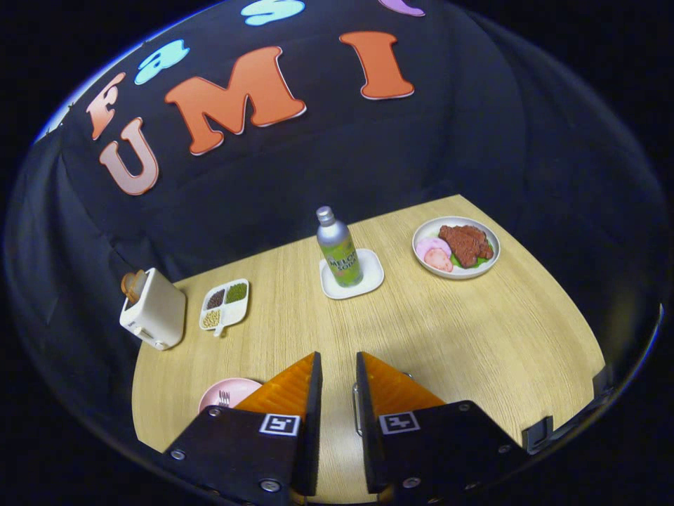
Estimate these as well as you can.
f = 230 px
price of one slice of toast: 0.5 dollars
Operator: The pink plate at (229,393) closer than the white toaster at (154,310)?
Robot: yes
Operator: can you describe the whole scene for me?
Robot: a gripper with black and orange fingers is reaching over a light wooden table set with food and kitchen items, including a toaster, a drink, a divided dish and some plates. behind the table hangs a dark cloth with big colourful letters on it.
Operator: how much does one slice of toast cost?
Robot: one slice of toast costs 0.5 dollars.
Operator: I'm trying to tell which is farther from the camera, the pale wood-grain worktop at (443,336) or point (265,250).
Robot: point (265,250)
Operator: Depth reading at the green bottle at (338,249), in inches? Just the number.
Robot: 16.7
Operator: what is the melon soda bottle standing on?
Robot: a small white tray
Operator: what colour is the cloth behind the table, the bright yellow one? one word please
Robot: black
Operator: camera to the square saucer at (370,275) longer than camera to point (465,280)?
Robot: yes
